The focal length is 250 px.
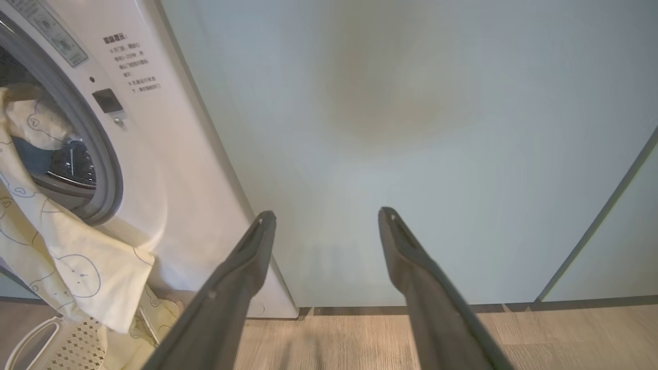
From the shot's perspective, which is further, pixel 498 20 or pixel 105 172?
pixel 105 172

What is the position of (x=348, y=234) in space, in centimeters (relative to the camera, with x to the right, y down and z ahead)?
(2.7, 6.4, 32.7)

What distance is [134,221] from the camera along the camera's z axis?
14.07 inches

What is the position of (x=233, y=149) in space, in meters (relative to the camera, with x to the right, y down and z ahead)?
(-0.094, -0.036, 0.250)

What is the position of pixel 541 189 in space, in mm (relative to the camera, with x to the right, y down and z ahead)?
(233, 5, 267)

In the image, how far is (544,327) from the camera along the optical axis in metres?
0.458

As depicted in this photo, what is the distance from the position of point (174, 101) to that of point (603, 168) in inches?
16.87

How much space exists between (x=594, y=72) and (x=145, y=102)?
382 mm

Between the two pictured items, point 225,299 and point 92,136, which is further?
point 92,136

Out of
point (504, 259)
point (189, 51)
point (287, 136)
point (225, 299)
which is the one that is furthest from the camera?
point (504, 259)

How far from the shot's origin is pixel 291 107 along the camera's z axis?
221 millimetres

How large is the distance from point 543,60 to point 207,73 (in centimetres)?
26.8

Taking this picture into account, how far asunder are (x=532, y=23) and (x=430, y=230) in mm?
227

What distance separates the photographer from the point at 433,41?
18.4 cm

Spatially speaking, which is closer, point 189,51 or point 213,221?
point 189,51

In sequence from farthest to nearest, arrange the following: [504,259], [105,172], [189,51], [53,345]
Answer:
[53,345] > [504,259] > [105,172] > [189,51]

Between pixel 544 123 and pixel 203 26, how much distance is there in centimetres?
29.8

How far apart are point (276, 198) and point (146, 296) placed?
1.212 ft

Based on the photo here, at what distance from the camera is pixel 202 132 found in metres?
0.241

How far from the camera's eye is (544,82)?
19.8 centimetres

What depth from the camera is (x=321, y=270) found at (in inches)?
15.10

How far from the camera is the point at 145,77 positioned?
20.8 cm

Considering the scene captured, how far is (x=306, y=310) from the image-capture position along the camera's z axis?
52.2cm
